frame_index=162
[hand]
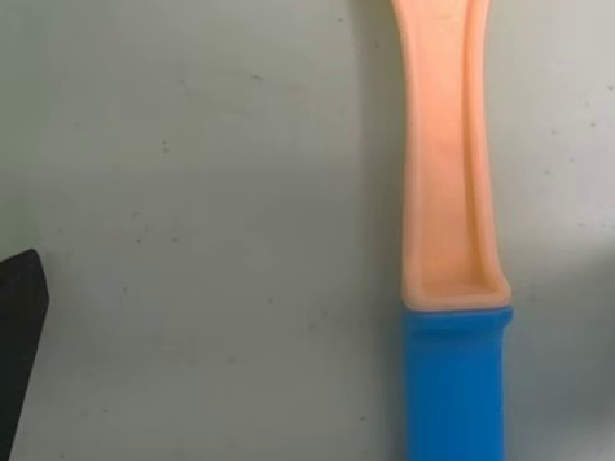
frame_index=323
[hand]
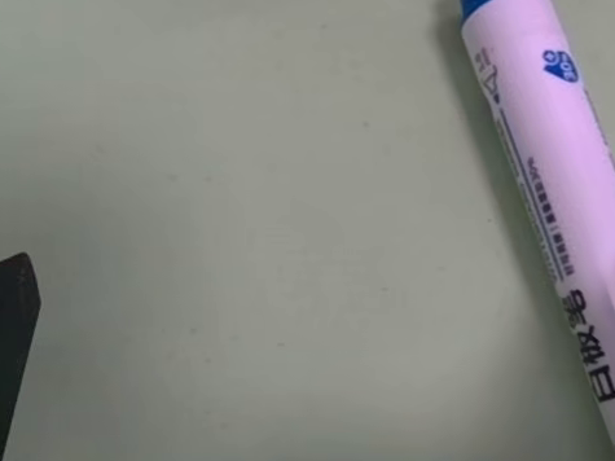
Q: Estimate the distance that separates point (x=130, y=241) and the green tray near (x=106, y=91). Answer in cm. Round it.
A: 3
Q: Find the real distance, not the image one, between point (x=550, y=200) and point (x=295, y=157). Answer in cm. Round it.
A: 5
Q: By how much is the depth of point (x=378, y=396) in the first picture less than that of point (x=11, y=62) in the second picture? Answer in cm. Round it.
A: 4
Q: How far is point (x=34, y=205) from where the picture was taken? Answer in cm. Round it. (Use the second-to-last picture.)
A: 13
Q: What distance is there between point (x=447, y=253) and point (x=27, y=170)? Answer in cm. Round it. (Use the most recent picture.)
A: 8
